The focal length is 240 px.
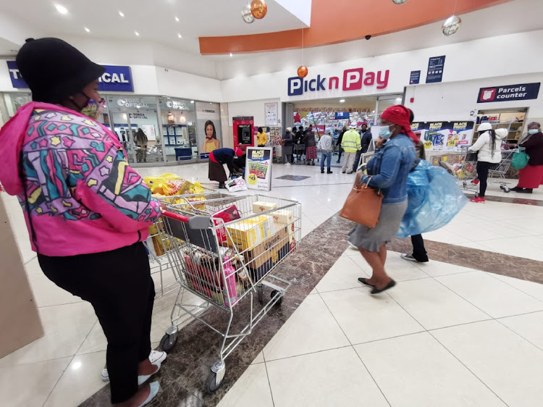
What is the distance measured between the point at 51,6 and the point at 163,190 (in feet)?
29.0

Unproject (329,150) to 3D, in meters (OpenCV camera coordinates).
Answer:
(2.05, -1.87, 8.71)

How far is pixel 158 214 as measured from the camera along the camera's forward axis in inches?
41.1

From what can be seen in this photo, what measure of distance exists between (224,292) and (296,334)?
2.42ft

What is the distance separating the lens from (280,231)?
174 cm

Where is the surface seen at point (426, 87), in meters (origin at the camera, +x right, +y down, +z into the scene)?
(5.24, -3.90, 8.27)

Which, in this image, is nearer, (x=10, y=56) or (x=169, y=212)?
(x=169, y=212)

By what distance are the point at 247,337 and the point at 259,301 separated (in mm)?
370

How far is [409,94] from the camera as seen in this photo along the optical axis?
8.55 metres

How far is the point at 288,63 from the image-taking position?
10.4m

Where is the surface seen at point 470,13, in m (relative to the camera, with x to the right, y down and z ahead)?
(5.76, -5.49, 7.07)

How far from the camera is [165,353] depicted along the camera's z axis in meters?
1.60

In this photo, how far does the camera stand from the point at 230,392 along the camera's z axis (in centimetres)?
140

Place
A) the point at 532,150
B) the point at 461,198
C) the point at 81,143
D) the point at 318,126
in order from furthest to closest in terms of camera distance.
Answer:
the point at 318,126, the point at 532,150, the point at 461,198, the point at 81,143

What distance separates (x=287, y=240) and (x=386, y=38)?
31.7 ft

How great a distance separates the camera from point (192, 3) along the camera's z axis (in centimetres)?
673

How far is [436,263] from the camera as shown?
276 cm

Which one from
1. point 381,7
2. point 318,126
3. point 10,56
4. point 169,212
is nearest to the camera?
point 169,212

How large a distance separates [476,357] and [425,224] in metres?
1.23

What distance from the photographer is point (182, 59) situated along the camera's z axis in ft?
35.1

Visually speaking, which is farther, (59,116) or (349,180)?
(349,180)

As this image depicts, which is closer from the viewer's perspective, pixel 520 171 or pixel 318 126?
pixel 520 171

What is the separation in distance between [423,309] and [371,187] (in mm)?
1127
